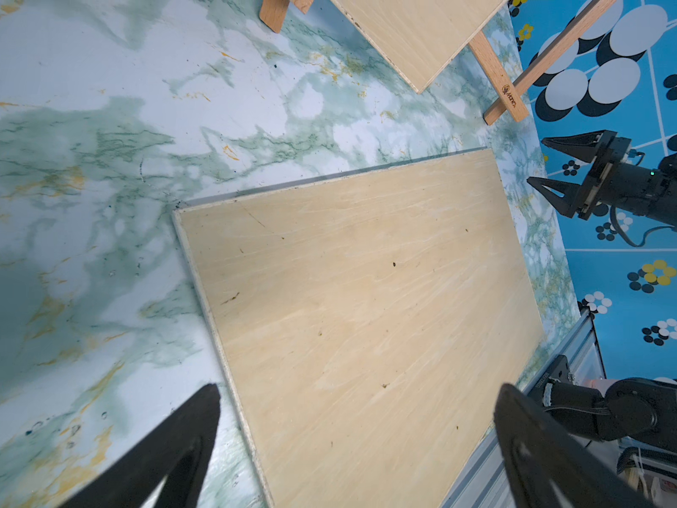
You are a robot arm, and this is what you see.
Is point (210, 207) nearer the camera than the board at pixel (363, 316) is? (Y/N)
Y.
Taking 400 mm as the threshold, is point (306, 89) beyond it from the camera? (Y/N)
N.
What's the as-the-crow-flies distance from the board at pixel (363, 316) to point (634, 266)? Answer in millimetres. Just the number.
665
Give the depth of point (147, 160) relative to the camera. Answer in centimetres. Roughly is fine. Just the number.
18
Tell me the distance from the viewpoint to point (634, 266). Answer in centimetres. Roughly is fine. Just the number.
56
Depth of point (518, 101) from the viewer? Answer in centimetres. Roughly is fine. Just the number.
44
